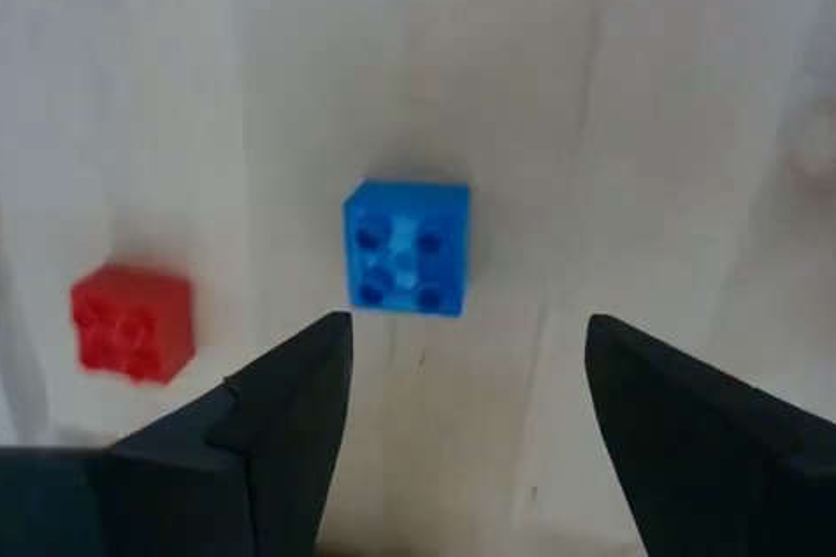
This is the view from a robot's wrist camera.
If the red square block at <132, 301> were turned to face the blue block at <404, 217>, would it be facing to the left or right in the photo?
right
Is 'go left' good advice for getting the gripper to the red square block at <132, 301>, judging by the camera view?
yes
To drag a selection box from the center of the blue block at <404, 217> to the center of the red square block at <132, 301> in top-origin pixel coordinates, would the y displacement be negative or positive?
positive
